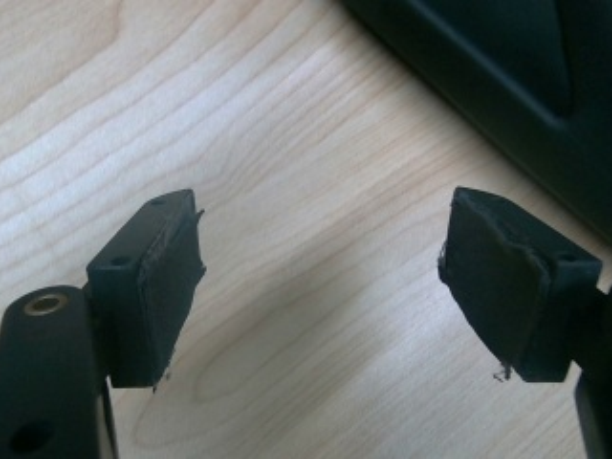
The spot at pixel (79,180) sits 136 millimeters from the camera.
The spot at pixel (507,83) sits 131 millimeters from the camera.
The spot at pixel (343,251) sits 141 millimeters from the camera.
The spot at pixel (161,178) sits 139 millimeters from the camera.
